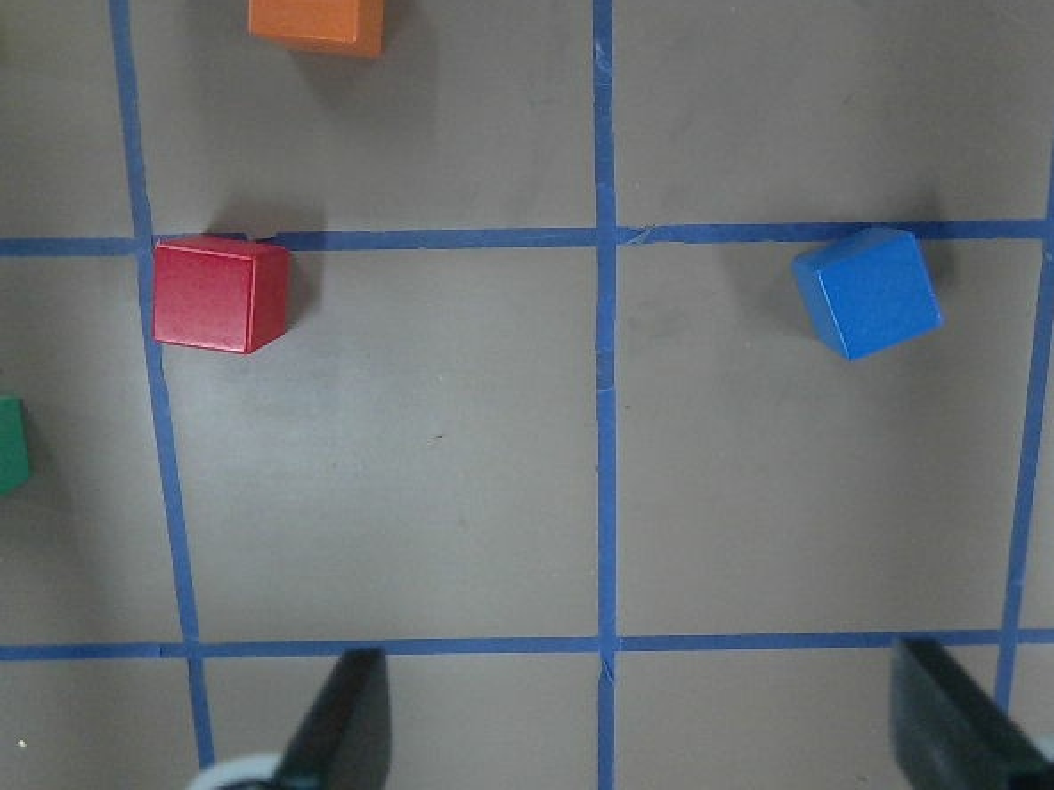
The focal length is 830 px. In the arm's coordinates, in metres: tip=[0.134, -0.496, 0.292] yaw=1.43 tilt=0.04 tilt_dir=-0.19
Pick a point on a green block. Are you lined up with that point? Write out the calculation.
Green block: at (13, 447)
Spot straight below the gripper: (597, 386)
Gap right in the image ≈ -0.322 m
Gap up in the image ≈ -0.023 m
Image right, in the arm's axes = (cos(yaw), sin(yaw)) = (cos(1.43), sin(1.43)) = (0.140, 0.990)
Image up, in the arm's axes = (-sin(yaw), cos(yaw)) = (-0.990, 0.140)
Move = gap right × image right + gap up × image up = -0.322 × (0.140, 0.990) + (-0.023) × (-0.990, 0.140) = (-0.022, -0.322) m
Target = tip + move = (0.134, -0.496) + (-0.022, -0.322) = (0.112, -0.818) m
Distance to move = √((-0.022)² + (-0.322)²) = 0.323 m
Lined up (within 0.02 m)? 0.323 ≥ 0.02, so no
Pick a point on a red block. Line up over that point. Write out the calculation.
Red block: at (219, 287)
Spot straight below the gripper: (597, 386)
Gap right in the image ≈ -0.181 m
Gap up in the image ≈ 0.063 m
Image right, in the arm's axes = (cos(yaw), sin(yaw)) = (cos(1.43), sin(1.43)) = (0.140, 0.990)
Image up, in the arm's axes = (-sin(yaw), cos(yaw)) = (-0.990, 0.140)
Move = gap right × image right + gap up × image up = -0.181 × (0.140, 0.990) + 0.063 × (-0.990, 0.140) = (-0.088, -0.170) m
Target = tip + move = (0.134, -0.496) + (-0.088, -0.170) = (0.046, -0.666) m
Distance to move = √((-0.088)² + (-0.170)²) = 0.191 m
Already lined up (within 0.02 m)? 0.191 ≥ 0.02, so no
